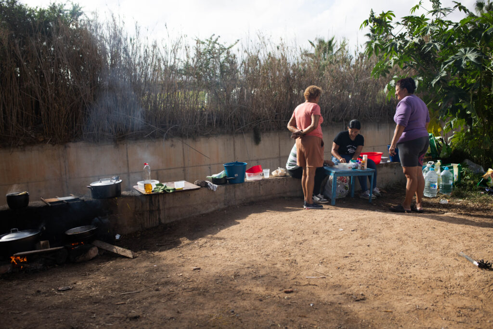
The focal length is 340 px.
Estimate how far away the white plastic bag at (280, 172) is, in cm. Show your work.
Edges: (271, 172), (287, 172)
Real size ~ 29.6 cm
Size in pixels = 287 - 271 = 16 px
Depth = focal length * real size / size in pixels = 340 * 29.6 / 16 = 629.0 cm
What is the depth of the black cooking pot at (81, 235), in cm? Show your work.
Edges: (64, 233), (96, 230)
Real size ~ 37.3 cm
Size in pixels = sqrt((96 - 64)**2 + (233 - 230)**2) = 32 px
Depth = focal length * real size / size in pixels = 340 * 37.3 / 32 = 396.3 cm
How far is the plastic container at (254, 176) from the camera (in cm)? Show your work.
Edges: (245, 177), (262, 176)
Real size ~ 29.8 cm
Size in pixels = sqrt((262 - 245)**2 + (177 - 176)**2) = 17 px
Depth = focal length * real size / size in pixels = 340 * 29.8 / 17 = 596.0 cm
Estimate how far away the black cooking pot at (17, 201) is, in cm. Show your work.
Edges: (6, 200), (29, 200)
Real size ~ 27.6 cm
Size in pixels = 29 - 6 = 23 px
Depth = focal length * real size / size in pixels = 340 * 27.6 / 23 = 408.0 cm
